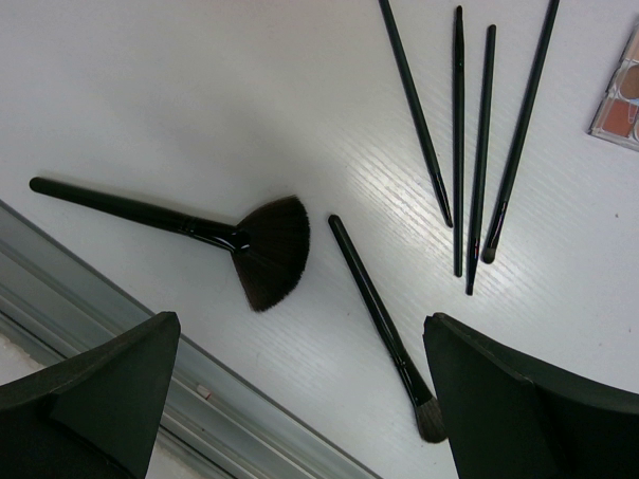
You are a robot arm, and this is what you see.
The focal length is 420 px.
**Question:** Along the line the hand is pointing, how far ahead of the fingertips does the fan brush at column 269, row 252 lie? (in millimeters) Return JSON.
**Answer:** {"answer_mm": 100}

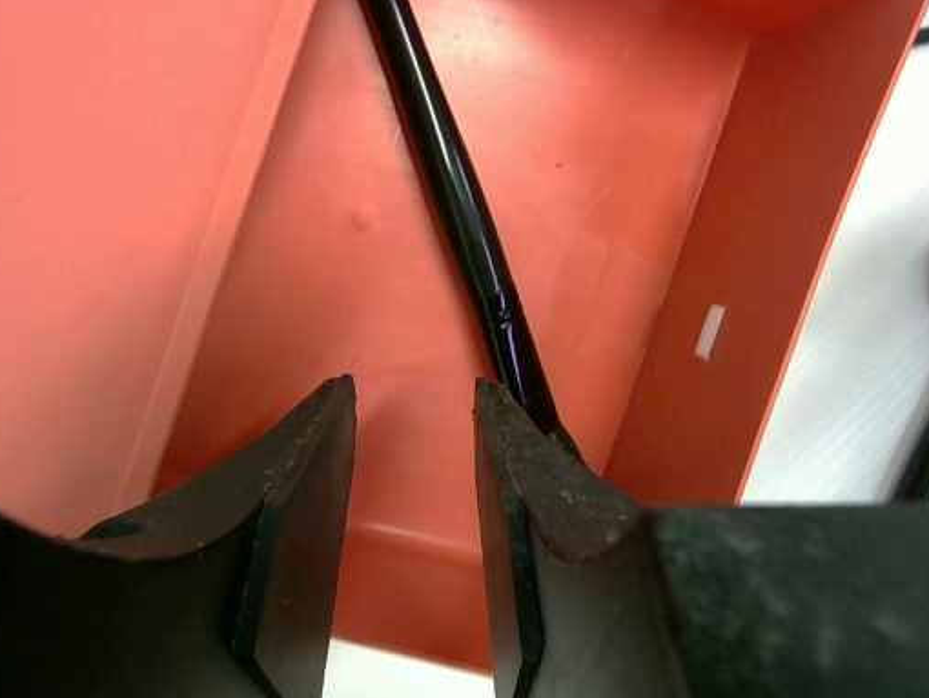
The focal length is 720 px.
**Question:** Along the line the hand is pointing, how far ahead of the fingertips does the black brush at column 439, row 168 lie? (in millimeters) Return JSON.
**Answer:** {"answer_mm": 73}

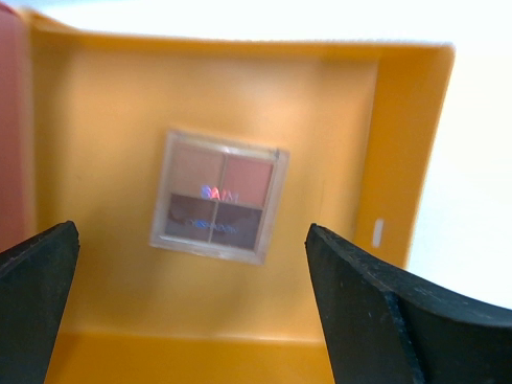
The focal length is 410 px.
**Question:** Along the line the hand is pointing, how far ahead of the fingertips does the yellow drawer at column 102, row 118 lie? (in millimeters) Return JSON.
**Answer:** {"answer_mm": 95}

